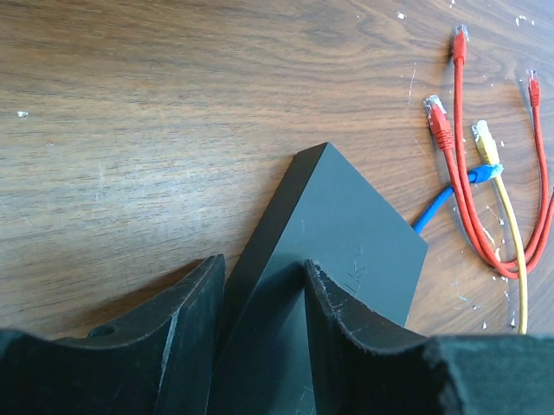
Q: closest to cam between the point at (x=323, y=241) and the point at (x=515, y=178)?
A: The point at (x=323, y=241).
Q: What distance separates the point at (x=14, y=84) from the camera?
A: 4.6 inches.
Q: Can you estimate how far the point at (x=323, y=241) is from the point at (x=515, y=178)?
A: 12.2 inches.
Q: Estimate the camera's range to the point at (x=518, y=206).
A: 14.1 inches.
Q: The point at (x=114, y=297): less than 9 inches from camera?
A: Yep.
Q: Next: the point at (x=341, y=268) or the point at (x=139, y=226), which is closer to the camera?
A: The point at (x=139, y=226).
